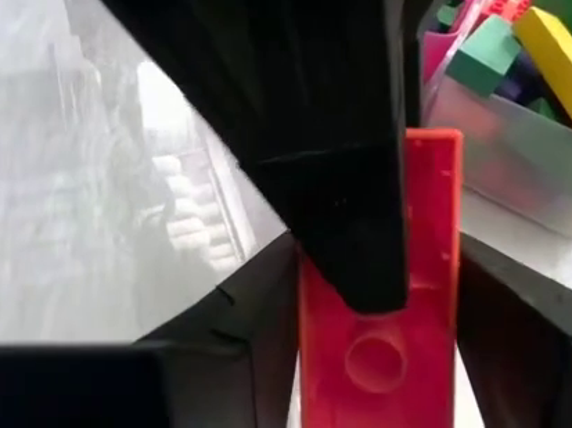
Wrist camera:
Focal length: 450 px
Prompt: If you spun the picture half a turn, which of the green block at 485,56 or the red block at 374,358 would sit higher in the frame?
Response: the red block

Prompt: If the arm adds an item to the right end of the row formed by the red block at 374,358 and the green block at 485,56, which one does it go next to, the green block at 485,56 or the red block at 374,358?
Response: the green block

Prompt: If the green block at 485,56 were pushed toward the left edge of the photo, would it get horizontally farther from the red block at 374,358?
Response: no

